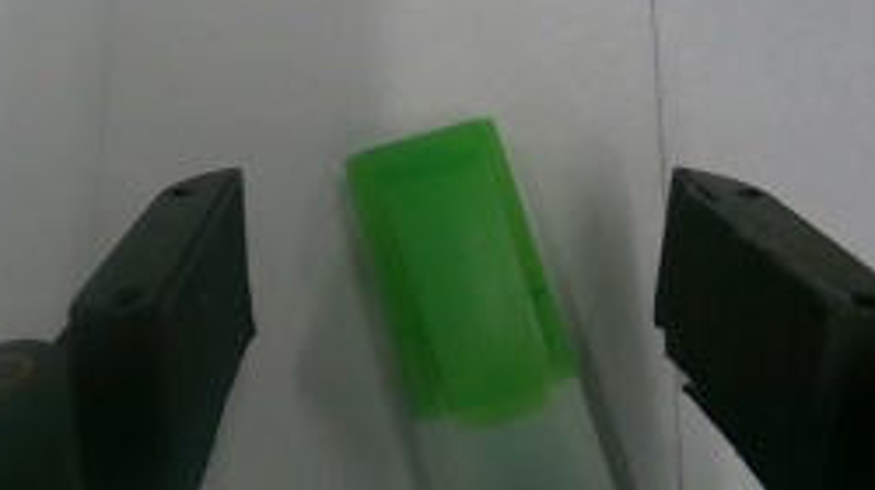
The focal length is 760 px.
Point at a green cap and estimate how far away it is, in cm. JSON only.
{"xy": [463, 285], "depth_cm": 10.1}
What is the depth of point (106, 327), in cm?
6.4
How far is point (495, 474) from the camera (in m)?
0.098
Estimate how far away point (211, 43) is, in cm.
12.4
